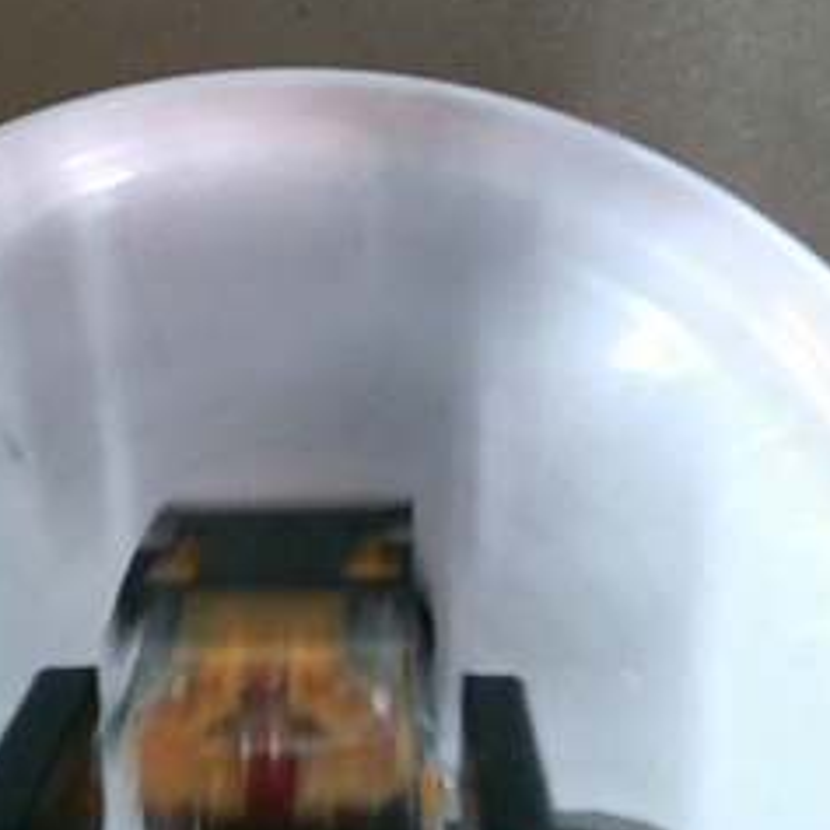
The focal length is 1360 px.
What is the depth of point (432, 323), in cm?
16.6
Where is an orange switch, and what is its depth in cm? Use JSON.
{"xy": [274, 730], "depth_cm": 14.5}
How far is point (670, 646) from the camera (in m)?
0.17
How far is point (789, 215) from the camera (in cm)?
16.9
